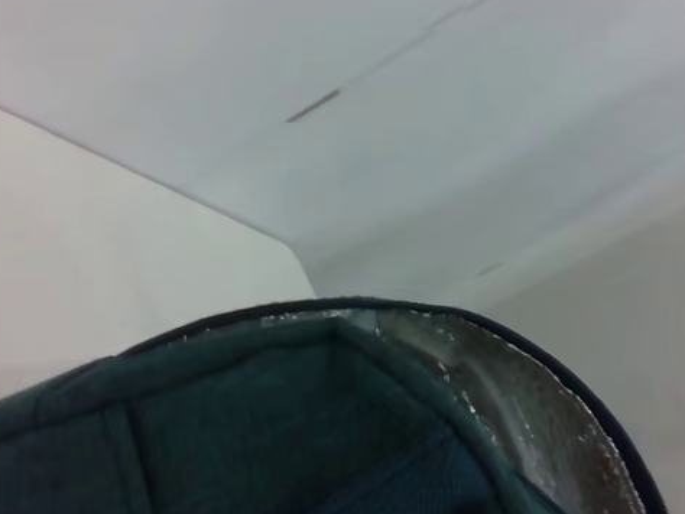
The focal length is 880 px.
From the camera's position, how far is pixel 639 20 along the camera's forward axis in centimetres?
70.5

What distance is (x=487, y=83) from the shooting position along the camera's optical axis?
69.8cm

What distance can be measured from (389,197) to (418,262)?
10.03 inches

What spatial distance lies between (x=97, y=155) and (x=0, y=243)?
0.496 feet

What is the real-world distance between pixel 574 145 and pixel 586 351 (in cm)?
65.7

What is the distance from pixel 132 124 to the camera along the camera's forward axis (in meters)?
0.550

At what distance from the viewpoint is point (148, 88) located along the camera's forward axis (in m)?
0.523

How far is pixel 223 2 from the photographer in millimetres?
477

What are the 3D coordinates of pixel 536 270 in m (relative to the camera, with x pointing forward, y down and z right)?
(1.425, 0.022, 0.316)

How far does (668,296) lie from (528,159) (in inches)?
26.39

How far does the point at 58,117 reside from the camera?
1.681ft

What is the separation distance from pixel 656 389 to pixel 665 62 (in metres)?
0.789

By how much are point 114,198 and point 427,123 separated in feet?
0.909

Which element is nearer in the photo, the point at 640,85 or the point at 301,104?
the point at 301,104

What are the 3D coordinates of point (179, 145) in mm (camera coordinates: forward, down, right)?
(596, -75, -109)

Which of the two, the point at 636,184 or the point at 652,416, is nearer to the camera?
the point at 636,184

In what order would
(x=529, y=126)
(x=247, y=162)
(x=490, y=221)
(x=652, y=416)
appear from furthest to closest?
(x=652, y=416) > (x=490, y=221) > (x=529, y=126) > (x=247, y=162)

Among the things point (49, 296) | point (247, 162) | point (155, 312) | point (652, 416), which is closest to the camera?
point (49, 296)

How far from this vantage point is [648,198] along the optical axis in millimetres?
1276

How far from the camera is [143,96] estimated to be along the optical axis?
52.7 cm

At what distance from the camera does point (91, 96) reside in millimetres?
507

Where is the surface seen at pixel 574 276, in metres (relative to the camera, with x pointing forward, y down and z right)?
(1.498, 0.033, 0.396)

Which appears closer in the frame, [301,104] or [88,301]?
[88,301]
